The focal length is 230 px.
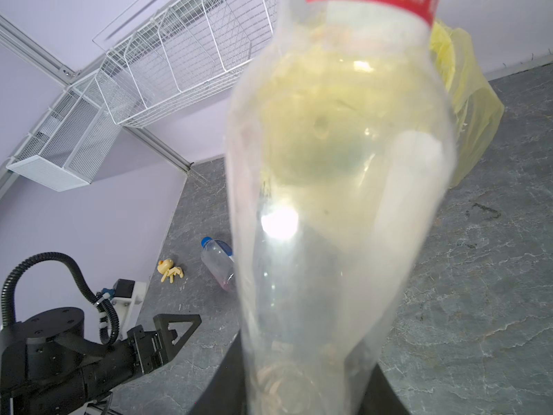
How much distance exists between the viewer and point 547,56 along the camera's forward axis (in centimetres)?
43.1

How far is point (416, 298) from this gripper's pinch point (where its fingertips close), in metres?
0.383

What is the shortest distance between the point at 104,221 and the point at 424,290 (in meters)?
0.841

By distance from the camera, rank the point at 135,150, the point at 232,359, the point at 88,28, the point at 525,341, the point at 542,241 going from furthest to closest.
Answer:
1. the point at 135,150
2. the point at 88,28
3. the point at 542,241
4. the point at 525,341
5. the point at 232,359

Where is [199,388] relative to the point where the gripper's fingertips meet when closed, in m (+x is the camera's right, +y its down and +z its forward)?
(-0.170, 0.317, 0.436)

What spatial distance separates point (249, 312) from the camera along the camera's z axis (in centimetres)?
7.4

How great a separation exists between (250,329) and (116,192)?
859 millimetres

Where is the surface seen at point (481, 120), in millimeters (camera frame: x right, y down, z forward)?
(173, -69, 178)

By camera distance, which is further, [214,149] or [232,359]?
[214,149]

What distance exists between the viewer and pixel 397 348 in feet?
1.215

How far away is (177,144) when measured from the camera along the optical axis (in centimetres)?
89.7

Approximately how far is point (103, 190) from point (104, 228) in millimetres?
107

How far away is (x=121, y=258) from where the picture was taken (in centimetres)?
74.9

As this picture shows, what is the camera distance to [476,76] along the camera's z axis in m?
0.167

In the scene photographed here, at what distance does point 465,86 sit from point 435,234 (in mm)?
312

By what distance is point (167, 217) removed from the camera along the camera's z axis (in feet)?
2.856

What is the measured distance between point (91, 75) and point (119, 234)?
0.414 m

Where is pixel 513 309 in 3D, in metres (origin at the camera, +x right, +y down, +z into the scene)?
(0.348, 0.140, 0.314)

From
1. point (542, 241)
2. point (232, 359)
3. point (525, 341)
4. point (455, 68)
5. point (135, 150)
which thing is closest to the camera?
point (232, 359)

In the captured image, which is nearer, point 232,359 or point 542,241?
point 232,359

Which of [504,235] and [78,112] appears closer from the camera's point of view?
[504,235]

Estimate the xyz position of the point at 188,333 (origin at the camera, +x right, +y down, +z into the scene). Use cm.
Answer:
(-14.7, 20.0, 41.8)

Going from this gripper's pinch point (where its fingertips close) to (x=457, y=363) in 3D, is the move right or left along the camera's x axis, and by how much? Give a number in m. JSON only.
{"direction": "right", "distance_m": 0.259}

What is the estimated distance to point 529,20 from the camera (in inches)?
15.79

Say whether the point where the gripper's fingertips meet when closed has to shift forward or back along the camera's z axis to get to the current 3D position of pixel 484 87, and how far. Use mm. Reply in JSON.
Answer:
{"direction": "forward", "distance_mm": 65}

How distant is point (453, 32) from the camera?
0.659 feet

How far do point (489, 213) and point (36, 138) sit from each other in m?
0.995
